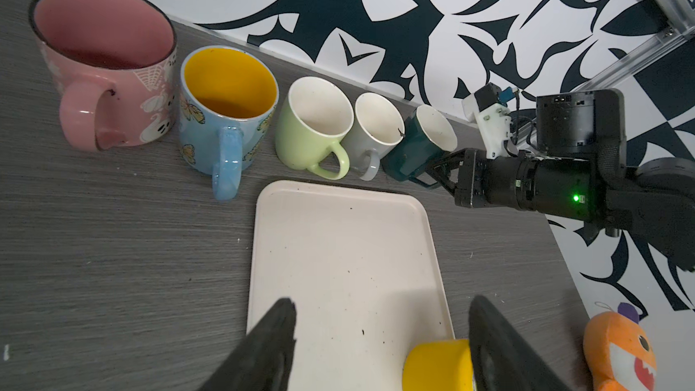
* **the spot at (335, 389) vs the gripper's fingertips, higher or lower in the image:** lower
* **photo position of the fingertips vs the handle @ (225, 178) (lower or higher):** lower
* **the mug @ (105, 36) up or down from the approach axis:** up
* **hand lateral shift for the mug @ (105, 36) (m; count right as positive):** -0.252
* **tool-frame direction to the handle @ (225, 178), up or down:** down
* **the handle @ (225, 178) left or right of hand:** left
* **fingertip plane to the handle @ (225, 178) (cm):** 15.4
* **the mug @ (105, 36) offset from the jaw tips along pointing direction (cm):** 21.7
